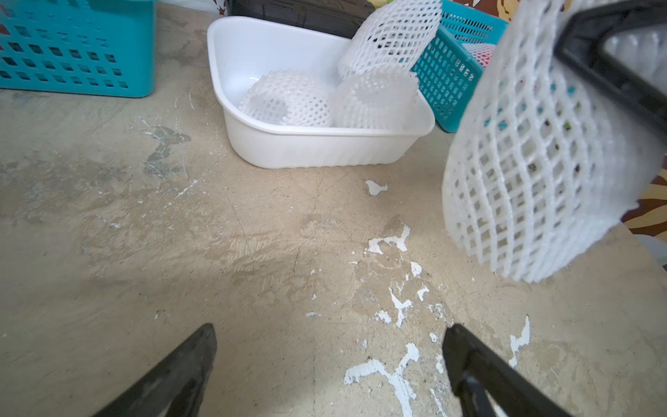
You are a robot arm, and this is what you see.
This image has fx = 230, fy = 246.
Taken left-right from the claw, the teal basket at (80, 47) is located 19.3 centimetres to the left.
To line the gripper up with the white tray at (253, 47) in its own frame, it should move 9.1 centimetres to the left and 12.0 centimetres up.
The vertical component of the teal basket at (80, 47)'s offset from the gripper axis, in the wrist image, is 10.9 centimetres up.
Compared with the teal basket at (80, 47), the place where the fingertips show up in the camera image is lower.
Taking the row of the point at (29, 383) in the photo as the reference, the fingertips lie above it.
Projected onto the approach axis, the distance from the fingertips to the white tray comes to 25.9 centimetres.
